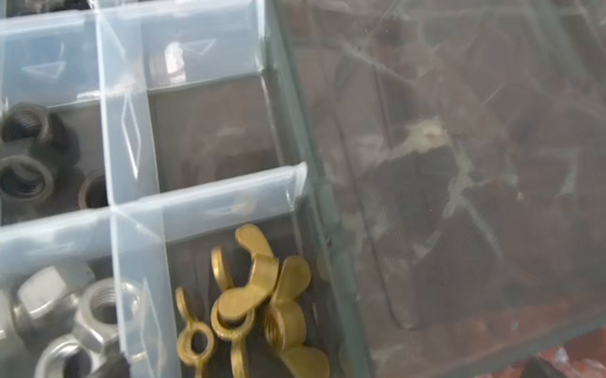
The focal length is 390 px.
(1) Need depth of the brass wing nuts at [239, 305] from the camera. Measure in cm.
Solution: around 15.5 cm
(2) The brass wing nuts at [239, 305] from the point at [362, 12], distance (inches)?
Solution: around 6.5 in
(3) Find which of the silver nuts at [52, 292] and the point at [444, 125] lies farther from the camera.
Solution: the point at [444, 125]
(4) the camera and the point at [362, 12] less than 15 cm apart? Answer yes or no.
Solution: no
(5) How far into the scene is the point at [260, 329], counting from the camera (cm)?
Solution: around 17.1 cm
